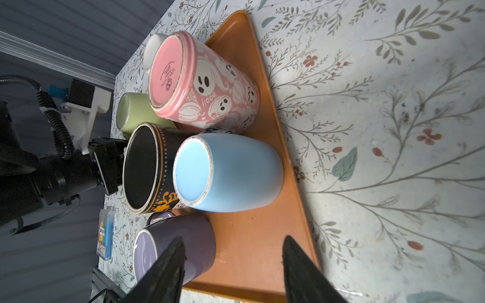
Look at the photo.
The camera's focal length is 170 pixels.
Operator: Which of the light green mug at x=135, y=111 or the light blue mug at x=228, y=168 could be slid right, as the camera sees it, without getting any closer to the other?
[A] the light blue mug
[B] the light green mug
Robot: [A]
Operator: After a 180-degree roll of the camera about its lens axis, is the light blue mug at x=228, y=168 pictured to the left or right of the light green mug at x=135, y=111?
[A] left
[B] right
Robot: [A]
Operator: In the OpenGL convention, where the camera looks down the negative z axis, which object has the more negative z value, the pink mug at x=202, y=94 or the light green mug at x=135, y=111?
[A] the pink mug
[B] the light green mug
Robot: [B]
